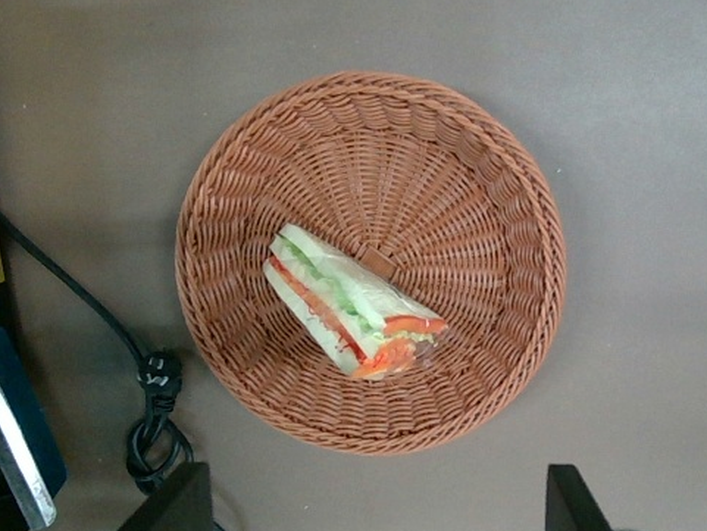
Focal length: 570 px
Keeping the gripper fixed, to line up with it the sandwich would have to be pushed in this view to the right.
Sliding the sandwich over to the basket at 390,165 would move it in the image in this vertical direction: up.
